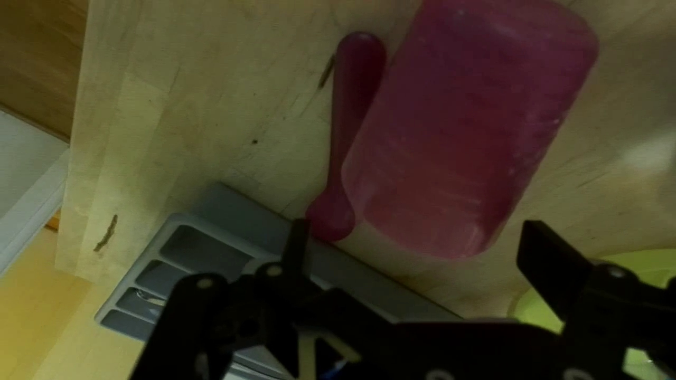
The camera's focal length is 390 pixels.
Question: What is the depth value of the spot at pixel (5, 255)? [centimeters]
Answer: 134.9 cm

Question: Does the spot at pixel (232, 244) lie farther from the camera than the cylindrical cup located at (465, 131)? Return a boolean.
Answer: True

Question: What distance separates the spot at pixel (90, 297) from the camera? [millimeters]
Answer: 2100 mm

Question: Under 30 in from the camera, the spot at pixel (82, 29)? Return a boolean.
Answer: False

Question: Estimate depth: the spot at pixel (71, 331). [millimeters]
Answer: 1998 mm

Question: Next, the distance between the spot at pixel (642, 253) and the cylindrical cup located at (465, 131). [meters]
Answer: 0.191 m

